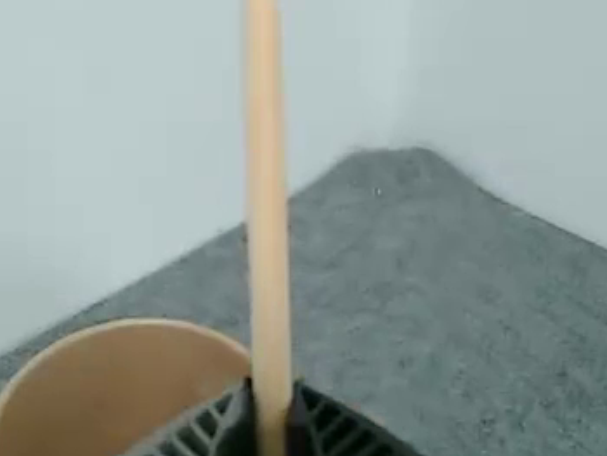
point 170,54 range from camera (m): 0.47
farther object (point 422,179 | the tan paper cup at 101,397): point 422,179
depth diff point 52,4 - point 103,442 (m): 0.16
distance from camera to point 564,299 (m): 0.52
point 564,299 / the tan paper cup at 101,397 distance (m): 0.37
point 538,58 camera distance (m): 0.54
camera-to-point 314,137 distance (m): 0.60
